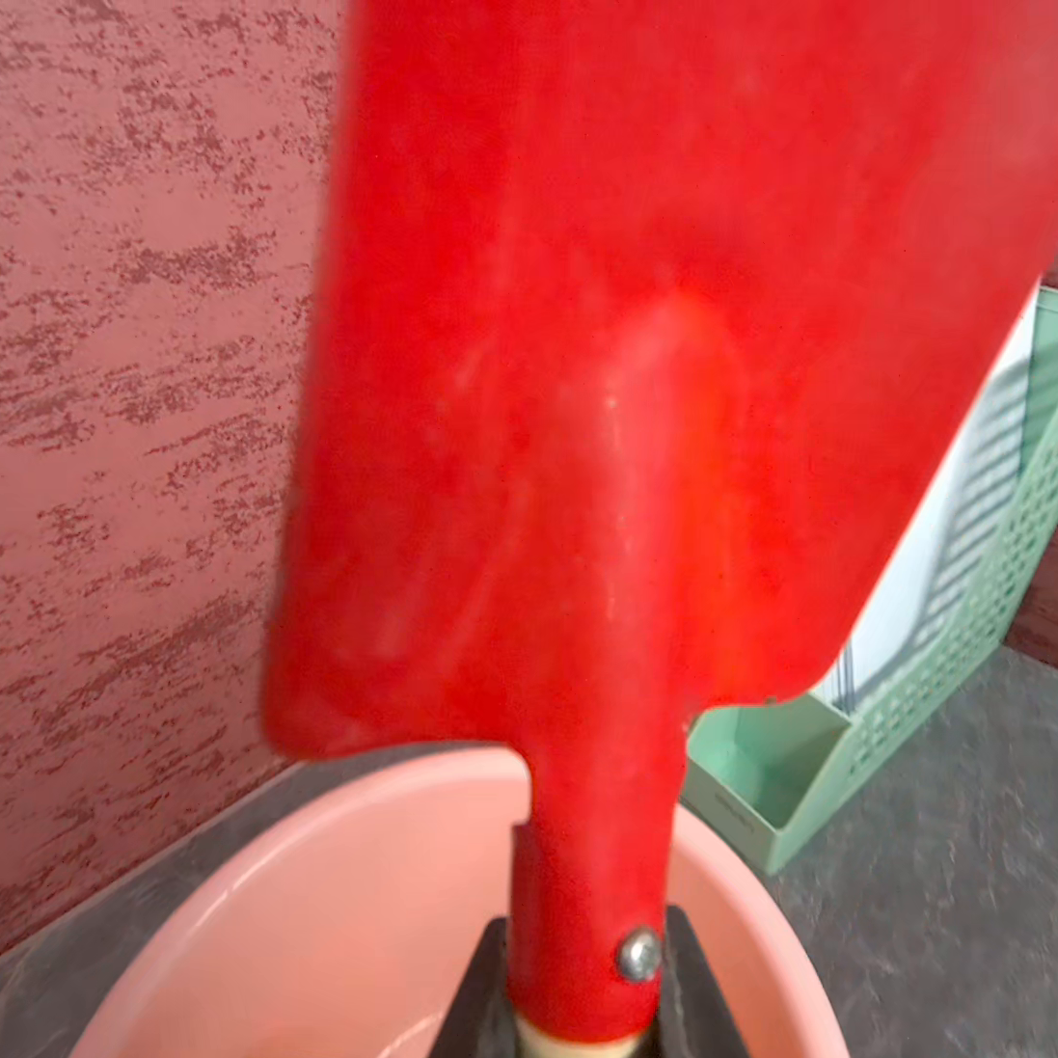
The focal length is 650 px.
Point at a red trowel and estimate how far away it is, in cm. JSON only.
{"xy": [691, 238], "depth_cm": 5.4}
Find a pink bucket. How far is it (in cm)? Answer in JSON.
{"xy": [305, 966], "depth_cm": 24.3}
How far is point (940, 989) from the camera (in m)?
0.36
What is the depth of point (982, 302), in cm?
6.5
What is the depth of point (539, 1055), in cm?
7.2
